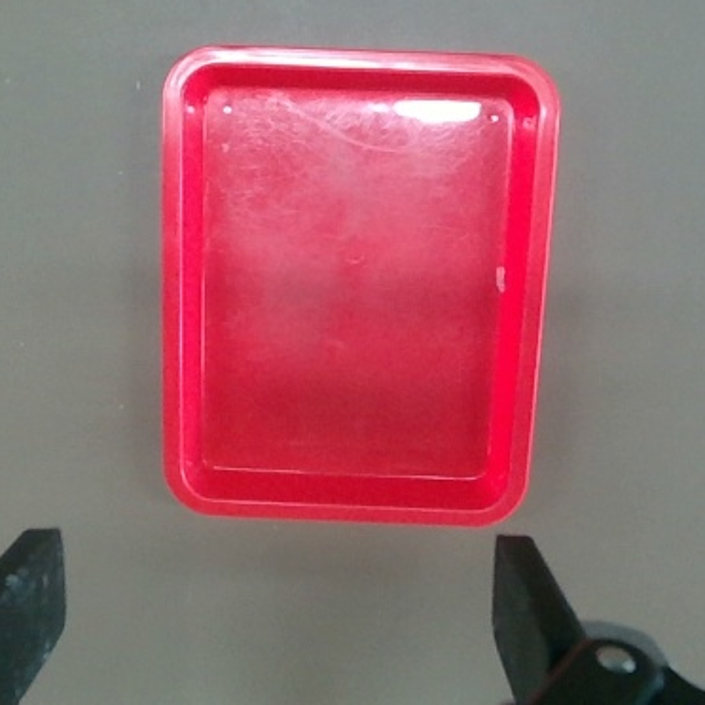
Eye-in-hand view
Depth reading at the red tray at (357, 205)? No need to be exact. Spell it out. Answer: Fifty-three centimetres.
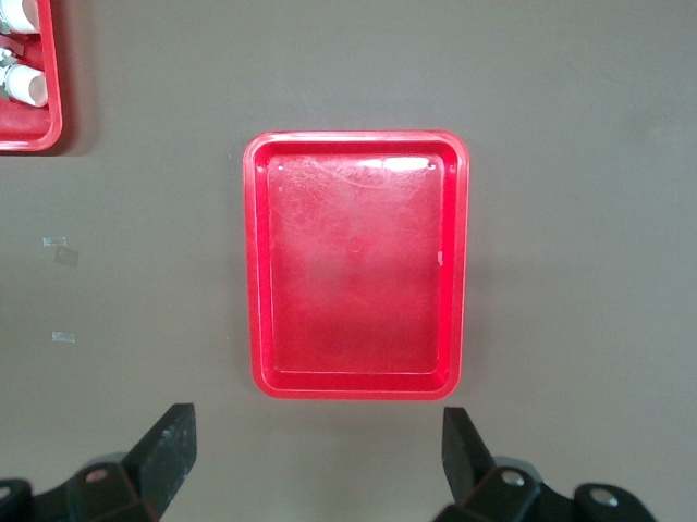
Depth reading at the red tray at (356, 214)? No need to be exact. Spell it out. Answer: Fifty-three centimetres.
